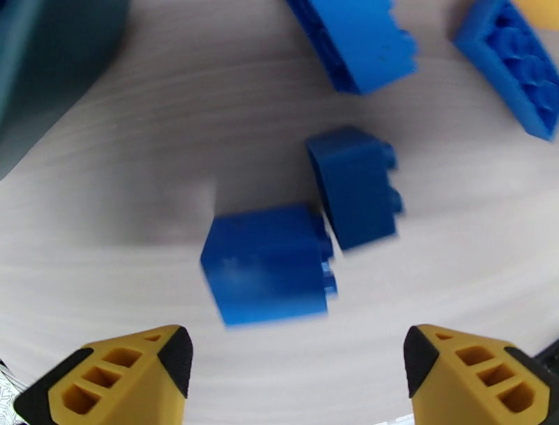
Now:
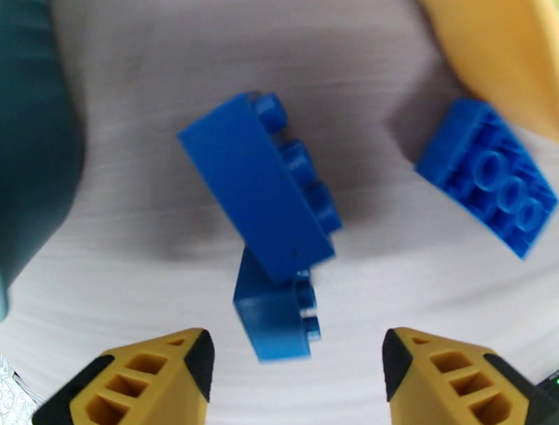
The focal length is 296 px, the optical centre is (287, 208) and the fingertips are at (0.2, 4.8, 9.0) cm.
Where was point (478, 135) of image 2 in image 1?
[501, 18]
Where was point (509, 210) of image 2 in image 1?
[535, 82]
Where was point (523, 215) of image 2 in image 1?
[545, 96]
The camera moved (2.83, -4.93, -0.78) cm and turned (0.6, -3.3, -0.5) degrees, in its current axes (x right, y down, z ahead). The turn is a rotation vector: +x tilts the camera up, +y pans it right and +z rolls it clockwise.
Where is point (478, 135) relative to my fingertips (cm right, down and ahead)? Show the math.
In image 1: (501, 18)
Lens distortion: too large to triangulate
Estimated depth ≈ 7.6 cm
Right of the camera ≈ 6.1 cm
Down from the camera ≈ -2.3 cm
Offset = (right, down, depth) - fingertips = (6.1, -2.3, 7.6) - (0.2, 4.8, 9.0) = (5.9, -7.1, -1.4) cm
Between the fingers? no
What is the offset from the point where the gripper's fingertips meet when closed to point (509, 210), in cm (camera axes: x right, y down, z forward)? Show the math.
In image 1: (535, 82)
Lens distortion: too large to triangulate
Estimated depth ≈ 8.0 cm
Right of the camera ≈ 7.8 cm
Down from the camera ≈ 0.0 cm
Offset = (right, down, depth) - fingertips = (7.8, 0.0, 8.0) - (0.2, 4.8, 9.0) = (7.6, -4.8, -1.0) cm
Between the fingers? no
